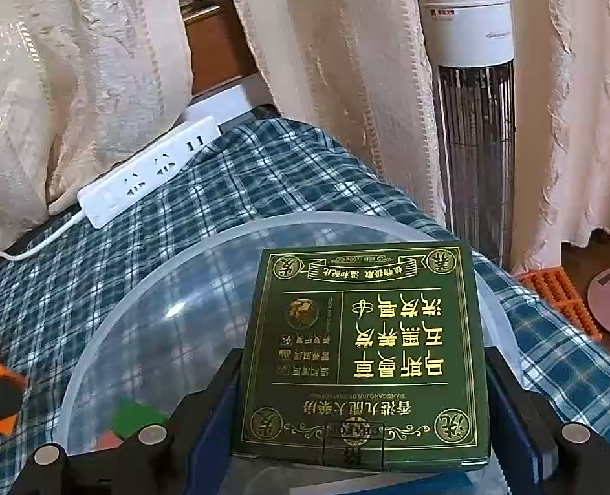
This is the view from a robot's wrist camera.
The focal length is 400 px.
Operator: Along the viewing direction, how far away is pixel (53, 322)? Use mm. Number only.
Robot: 306
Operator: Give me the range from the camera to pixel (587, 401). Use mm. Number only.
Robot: 127
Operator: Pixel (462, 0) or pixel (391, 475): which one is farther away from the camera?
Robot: pixel (462, 0)
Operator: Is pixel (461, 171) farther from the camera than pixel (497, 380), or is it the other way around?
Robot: pixel (461, 171)
